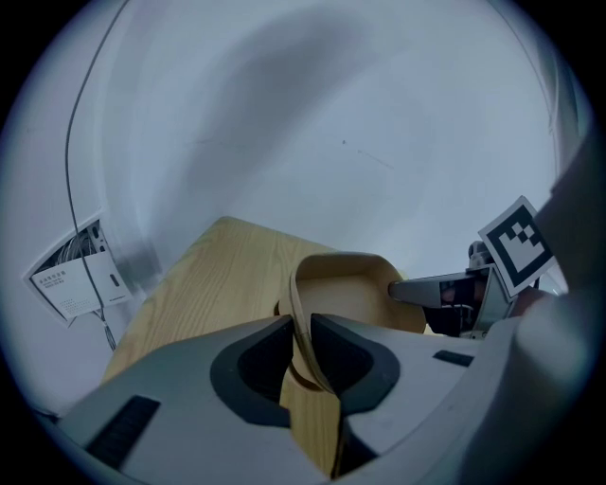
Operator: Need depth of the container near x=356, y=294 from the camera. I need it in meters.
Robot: ~0.164 meters
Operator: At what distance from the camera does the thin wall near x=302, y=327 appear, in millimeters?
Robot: ~99 millimeters
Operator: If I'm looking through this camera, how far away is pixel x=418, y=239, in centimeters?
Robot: ~36.6 centimeters
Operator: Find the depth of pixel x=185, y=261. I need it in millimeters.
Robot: ~190 millimeters
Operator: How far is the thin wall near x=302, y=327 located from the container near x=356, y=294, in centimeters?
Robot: ~9.2 centimeters
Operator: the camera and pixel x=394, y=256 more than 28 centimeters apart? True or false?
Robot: true
